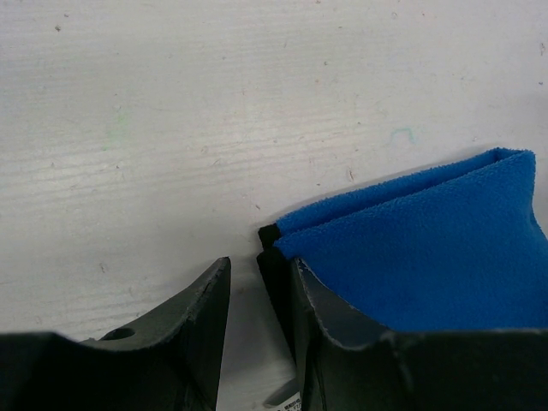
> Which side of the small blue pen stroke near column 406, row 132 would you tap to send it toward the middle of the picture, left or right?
right
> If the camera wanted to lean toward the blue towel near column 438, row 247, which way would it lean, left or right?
right
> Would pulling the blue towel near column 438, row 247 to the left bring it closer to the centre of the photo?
yes
